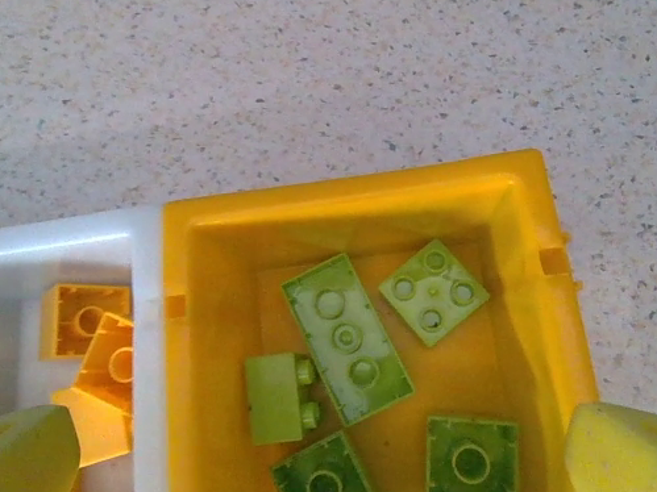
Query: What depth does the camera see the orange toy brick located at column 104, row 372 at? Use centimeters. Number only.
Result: 19.6
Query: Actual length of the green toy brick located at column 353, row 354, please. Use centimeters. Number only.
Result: 6.2
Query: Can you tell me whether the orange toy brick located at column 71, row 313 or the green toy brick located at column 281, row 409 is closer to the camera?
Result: green toy brick
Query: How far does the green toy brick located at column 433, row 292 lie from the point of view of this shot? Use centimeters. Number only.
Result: 20.4
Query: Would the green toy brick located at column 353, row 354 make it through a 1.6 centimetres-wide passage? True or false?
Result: false
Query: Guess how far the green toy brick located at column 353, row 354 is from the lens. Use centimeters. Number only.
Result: 20.4
